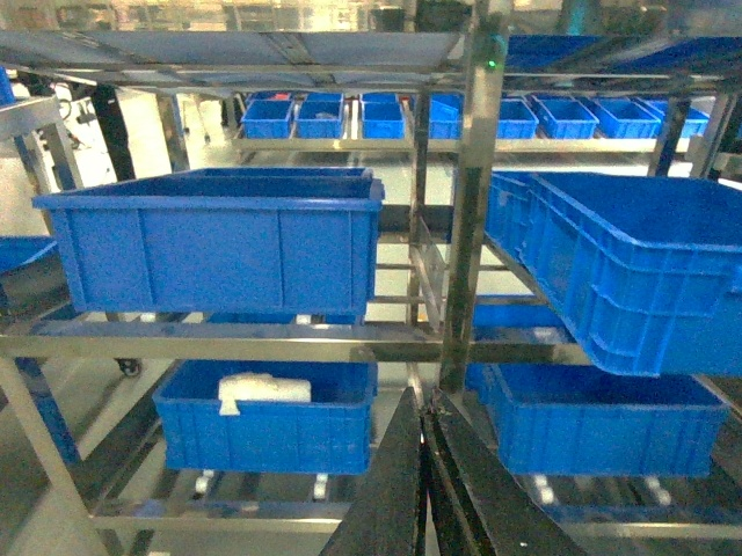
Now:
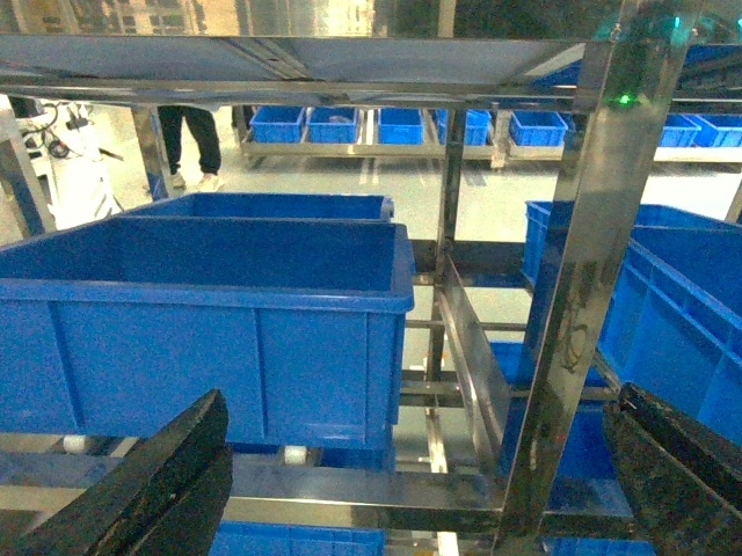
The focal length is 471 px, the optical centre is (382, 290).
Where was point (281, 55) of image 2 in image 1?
[295, 42]
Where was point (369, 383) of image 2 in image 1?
[353, 264]
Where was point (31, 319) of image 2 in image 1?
[126, 222]
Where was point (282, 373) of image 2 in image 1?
[295, 257]
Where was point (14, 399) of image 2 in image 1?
[108, 284]
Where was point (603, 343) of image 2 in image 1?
[527, 258]
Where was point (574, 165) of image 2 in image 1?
[462, 99]
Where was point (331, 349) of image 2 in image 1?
[327, 238]
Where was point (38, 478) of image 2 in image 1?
[130, 332]
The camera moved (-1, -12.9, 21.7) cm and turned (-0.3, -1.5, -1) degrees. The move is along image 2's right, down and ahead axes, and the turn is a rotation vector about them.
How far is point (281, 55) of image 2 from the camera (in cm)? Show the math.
Match in image 1: (295, 42)
Lens distortion: small
Corrected for the turn = (295, 42) rotated by (0.3, 1.5, 1) degrees = (312, 39)
Shift in x = 312 − 281 = 31 px
Pixels from centre = 312 − 382 = -70 px
Depth = (focal length × move right − pixels from centre × move ahead) ÷ shift = (471 × (-1) − (-70) × 21.7) ÷ 31 = (-471 − (-1519)) ÷ 31 = 1048 ÷ 31 = 33.8 cm
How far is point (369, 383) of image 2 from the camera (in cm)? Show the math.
Match in image 1: (353, 264)
Lens distortion: small
Corrected for the turn = (353, 264) rotated by (0.3, 1.5, 1) degrees = (366, 261)
Shift in y = 261 − 383 = -122 px
Pixels from centre = 261 − 290 = -29 px
Depth = (focal length × move down − pixels from centre × move ahead) ÷ shift = (471 × (-12.9) − (-29) × 21.7) ÷ (-122) = (-6075.9 − (-629.3)) ÷ (-122) = -5446.6 ÷ (-122) = 44.6 cm
